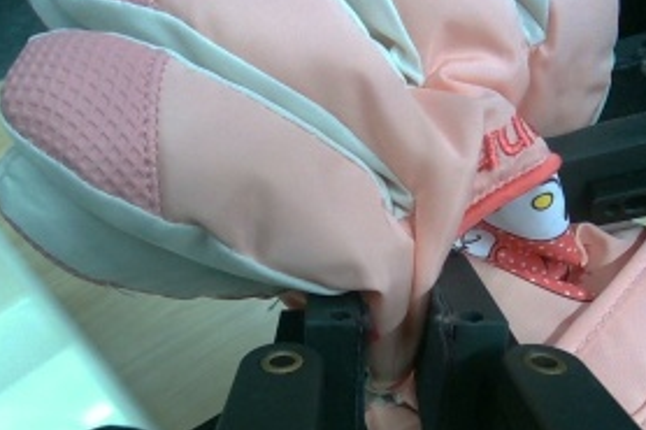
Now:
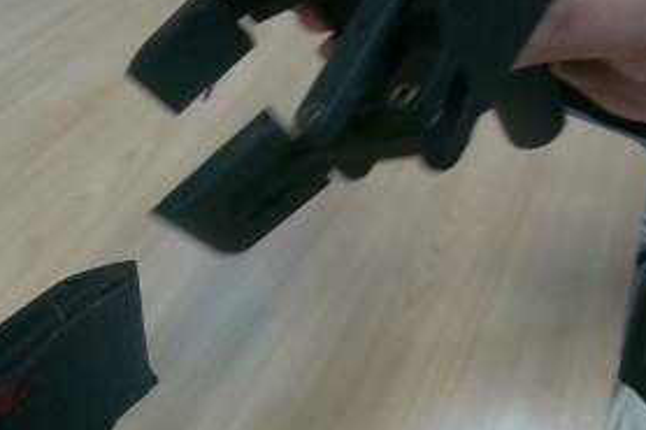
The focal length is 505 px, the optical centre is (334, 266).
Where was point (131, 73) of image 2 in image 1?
moved
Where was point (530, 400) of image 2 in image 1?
out of view
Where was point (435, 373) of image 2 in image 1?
out of view
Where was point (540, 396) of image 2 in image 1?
out of view
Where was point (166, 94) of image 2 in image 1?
moved
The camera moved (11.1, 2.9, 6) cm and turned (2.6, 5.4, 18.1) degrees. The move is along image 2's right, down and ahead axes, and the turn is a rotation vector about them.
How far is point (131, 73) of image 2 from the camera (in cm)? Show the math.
Same point in image 1: it moved, so can't triangulate
Depth by eye ≈ 17.3 cm
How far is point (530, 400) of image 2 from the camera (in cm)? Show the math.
Same point in image 1: out of view, so can't triangulate
Depth by eye ≈ 28.1 cm
